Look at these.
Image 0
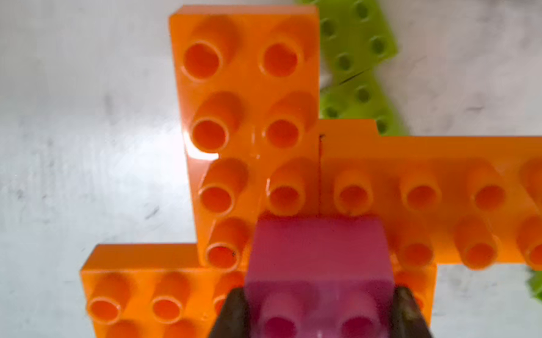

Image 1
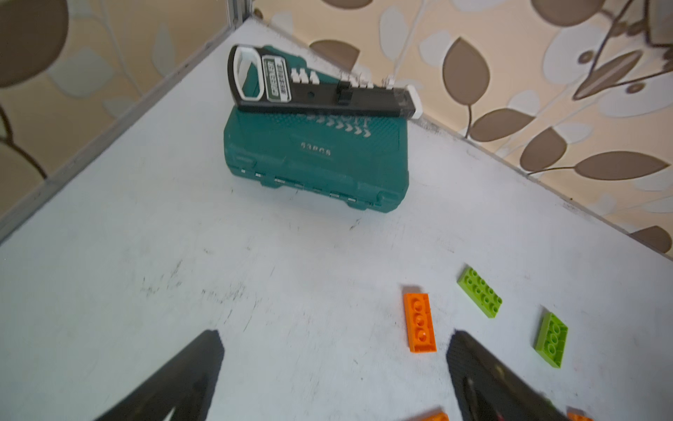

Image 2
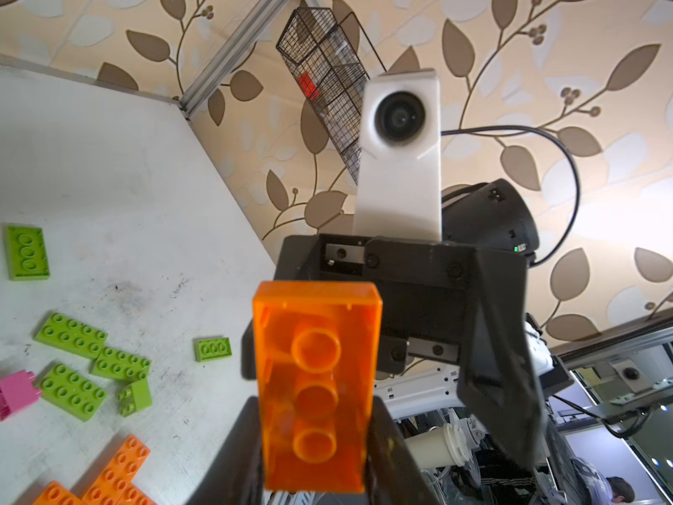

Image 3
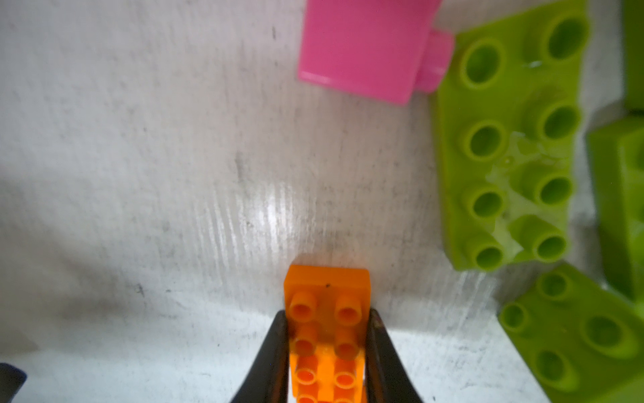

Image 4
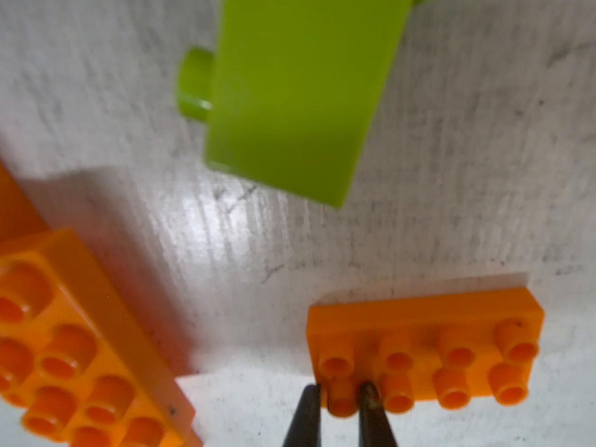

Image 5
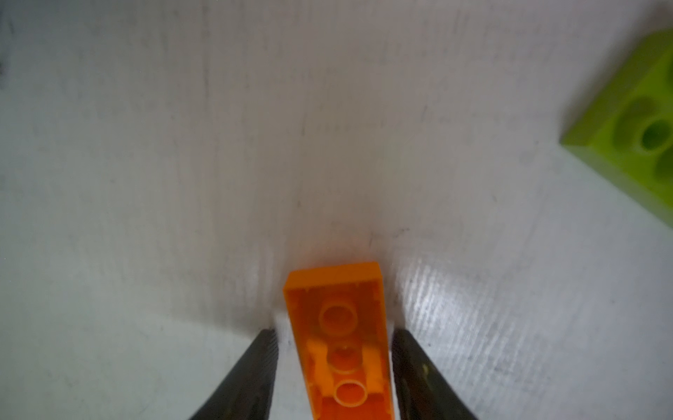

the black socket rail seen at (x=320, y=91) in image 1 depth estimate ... 33 centimetres.
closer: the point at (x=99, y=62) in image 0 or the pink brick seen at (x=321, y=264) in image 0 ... The pink brick seen at (x=321, y=264) in image 0.
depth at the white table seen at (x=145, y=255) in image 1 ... 26 centimetres.
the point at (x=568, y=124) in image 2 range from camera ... 61 centimetres.
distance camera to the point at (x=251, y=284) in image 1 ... 27 centimetres.
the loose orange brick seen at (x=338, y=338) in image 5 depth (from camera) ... 8 centimetres.
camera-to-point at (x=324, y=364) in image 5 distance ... 8 centimetres.
